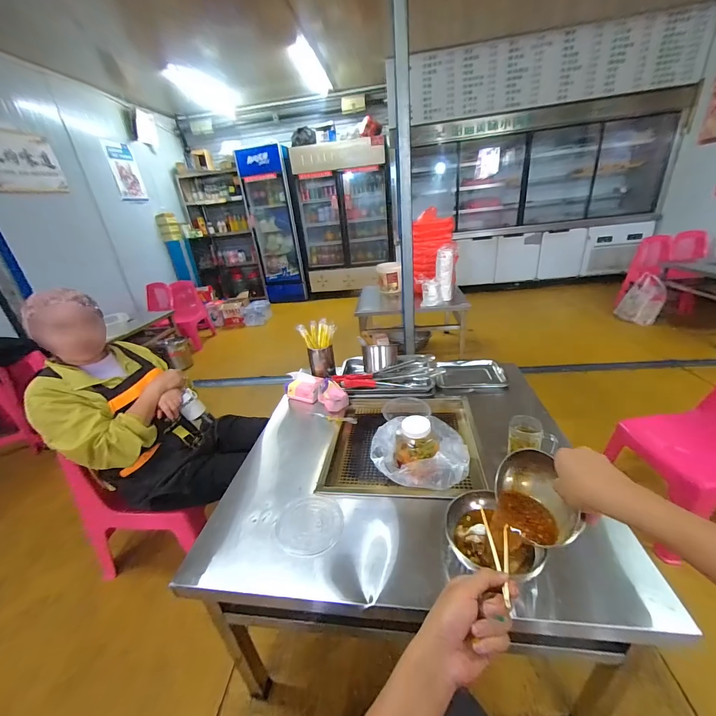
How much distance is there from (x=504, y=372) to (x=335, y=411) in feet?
2.054

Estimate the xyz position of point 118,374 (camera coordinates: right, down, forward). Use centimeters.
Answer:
(-77.8, 5.4, 102.7)

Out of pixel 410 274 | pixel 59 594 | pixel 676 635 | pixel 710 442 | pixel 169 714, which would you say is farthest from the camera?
pixel 410 274

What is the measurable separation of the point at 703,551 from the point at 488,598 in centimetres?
21.9

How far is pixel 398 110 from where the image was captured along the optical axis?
5.129ft

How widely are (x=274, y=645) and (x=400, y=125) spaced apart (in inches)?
84.48

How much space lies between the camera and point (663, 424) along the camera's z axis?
3.597 feet

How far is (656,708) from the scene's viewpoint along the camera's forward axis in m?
0.727

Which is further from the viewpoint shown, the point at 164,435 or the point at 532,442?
the point at 164,435

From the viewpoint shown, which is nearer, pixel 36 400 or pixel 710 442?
pixel 36 400

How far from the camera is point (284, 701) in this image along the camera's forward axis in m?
0.809

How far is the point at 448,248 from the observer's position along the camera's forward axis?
2.078 m

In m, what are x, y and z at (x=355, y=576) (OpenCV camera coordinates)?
(-0.006, 0.437, 0.634)

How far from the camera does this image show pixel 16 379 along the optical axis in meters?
1.835

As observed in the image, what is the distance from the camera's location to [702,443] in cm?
101.2

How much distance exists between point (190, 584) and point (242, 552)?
0.098m

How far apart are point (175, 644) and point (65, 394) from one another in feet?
2.771

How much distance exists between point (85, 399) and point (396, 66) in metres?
1.893

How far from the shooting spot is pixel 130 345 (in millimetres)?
1115

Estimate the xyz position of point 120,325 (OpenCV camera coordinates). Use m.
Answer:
(-1.698, -0.235, 2.258)

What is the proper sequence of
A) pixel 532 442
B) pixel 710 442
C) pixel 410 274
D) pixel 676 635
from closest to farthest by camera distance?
pixel 676 635 → pixel 532 442 → pixel 710 442 → pixel 410 274

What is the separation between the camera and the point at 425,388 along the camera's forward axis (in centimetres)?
109.6

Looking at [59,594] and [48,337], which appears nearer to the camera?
[48,337]
